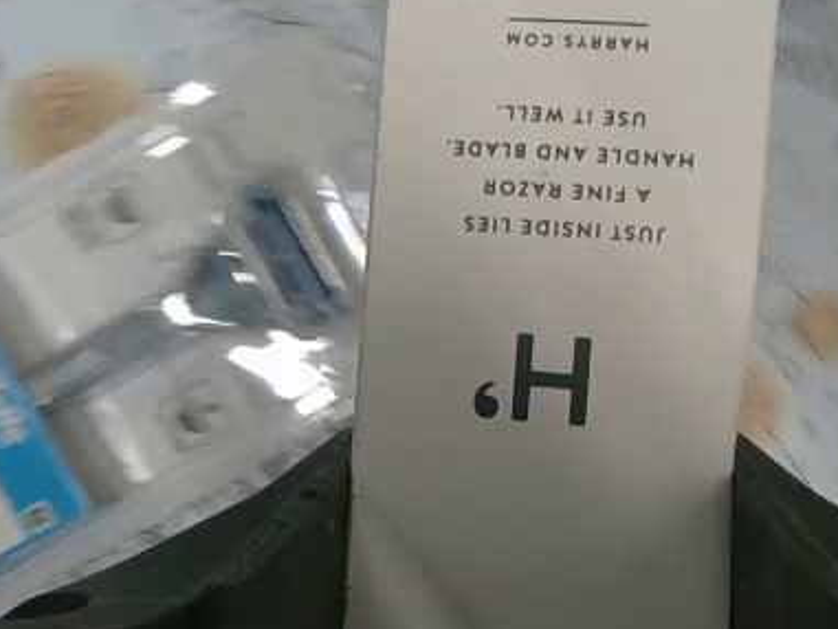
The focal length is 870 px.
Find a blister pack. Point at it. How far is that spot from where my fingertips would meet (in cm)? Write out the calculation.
Where the fingertips would meet: pixel (538, 446), depth ~ 14.9 cm
Blister pack: pixel (108, 337), depth ~ 24.4 cm
Ahead = object depth - fingertip depth = 24.4 - 14.9 = 9.5 cm
Right of the fingertips ~ -12.3 cm
Down from the fingertips ~ -1.8 cm
Total distance = sqrt(ahead**2 + right**2 + down**2) = sqrt(9.5**2 + (-12.3)**2 + (-1.8)**2) = 15.6 cm
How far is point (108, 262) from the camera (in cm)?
24.4
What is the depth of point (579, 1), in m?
0.110
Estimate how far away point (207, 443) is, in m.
0.251
